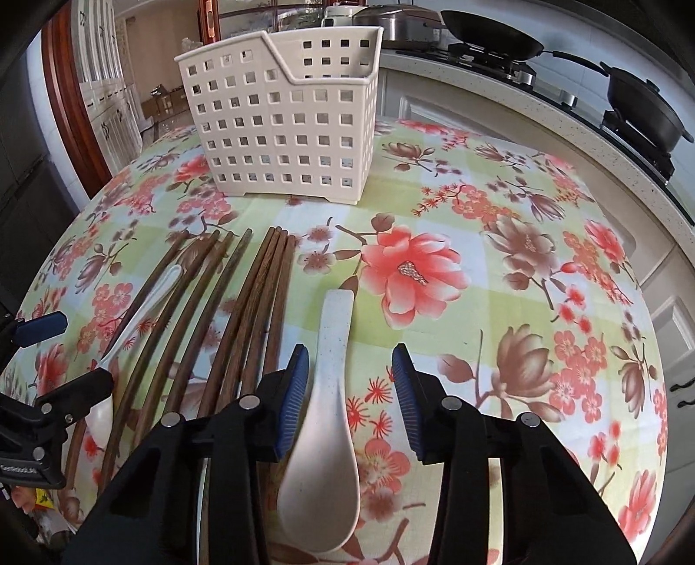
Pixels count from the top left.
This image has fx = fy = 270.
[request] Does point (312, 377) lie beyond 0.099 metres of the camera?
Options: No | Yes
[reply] Yes
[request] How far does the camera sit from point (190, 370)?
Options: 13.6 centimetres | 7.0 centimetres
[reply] 13.6 centimetres
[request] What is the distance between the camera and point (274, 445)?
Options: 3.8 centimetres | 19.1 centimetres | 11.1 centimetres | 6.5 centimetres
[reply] 6.5 centimetres
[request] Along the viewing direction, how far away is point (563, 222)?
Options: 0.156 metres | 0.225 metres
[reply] 0.225 metres
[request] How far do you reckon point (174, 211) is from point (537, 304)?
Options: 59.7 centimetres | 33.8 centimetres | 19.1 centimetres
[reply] 33.8 centimetres
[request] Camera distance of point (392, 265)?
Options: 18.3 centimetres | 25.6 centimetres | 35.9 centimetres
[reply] 18.3 centimetres
